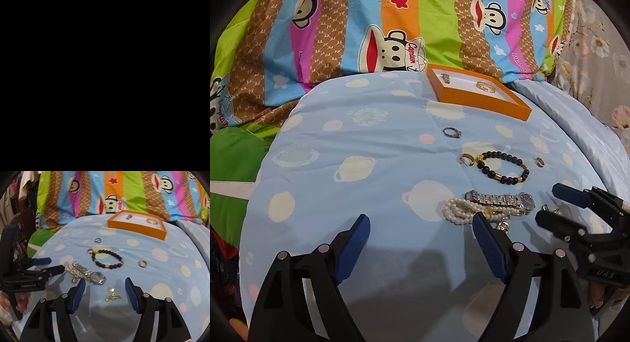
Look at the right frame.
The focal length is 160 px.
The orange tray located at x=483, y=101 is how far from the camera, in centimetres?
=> Close to 25.6 centimetres.
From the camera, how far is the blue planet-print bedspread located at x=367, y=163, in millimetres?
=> About 158 millimetres from the camera.
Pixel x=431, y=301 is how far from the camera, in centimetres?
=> Looks like 8.6 centimetres.
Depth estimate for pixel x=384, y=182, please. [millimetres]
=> Looks like 146 millimetres.
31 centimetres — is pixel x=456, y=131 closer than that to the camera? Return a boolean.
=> true
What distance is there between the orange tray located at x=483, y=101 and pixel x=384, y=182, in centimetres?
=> I'd say 22.7 centimetres.
